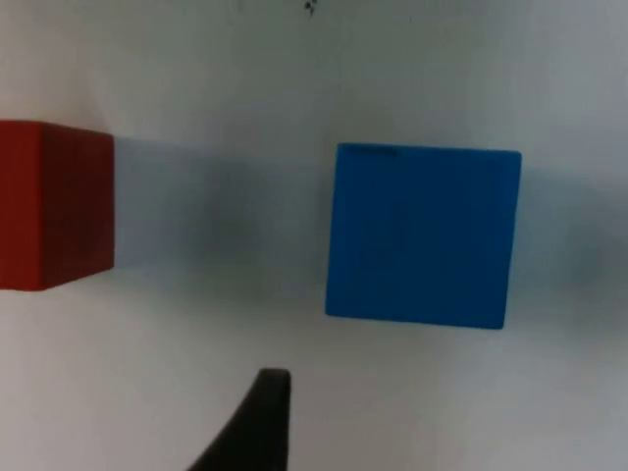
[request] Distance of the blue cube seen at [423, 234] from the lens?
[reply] About 16.4 centimeters.
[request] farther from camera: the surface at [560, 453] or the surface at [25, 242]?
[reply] Looks like the surface at [560, 453].
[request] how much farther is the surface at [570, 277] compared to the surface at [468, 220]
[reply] 4.9 centimeters behind.
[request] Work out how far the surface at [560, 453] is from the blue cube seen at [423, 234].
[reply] I get 11.1 centimeters.
